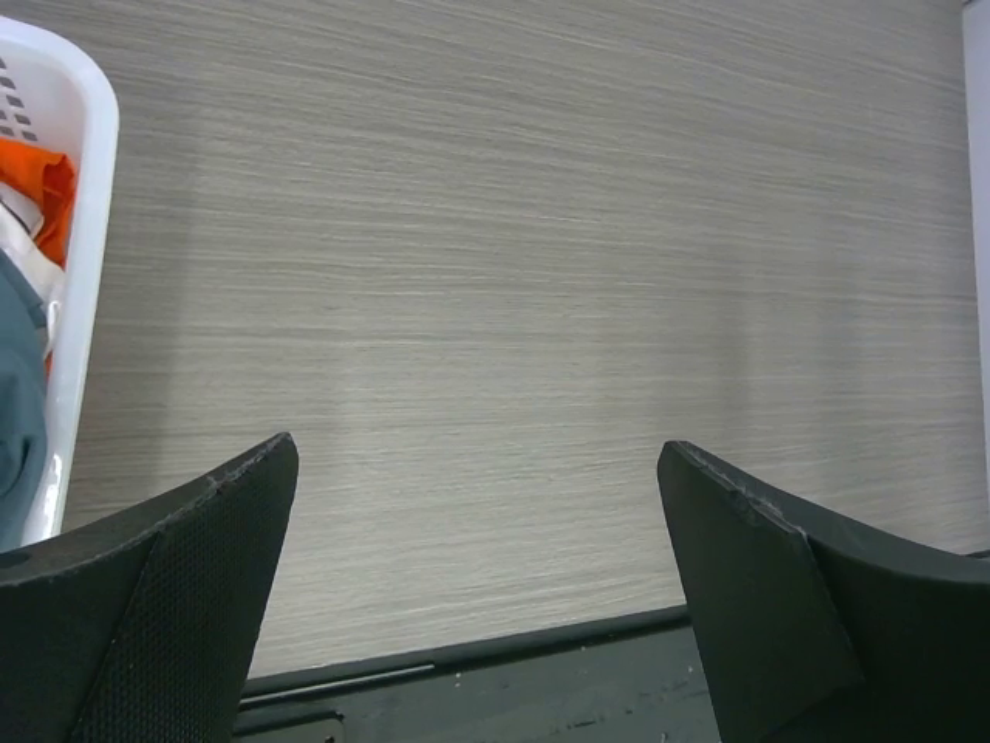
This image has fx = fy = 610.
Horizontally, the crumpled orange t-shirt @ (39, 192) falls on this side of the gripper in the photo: left
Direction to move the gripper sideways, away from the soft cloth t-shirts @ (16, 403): right.
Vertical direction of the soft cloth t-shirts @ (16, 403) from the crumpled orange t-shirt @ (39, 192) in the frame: down
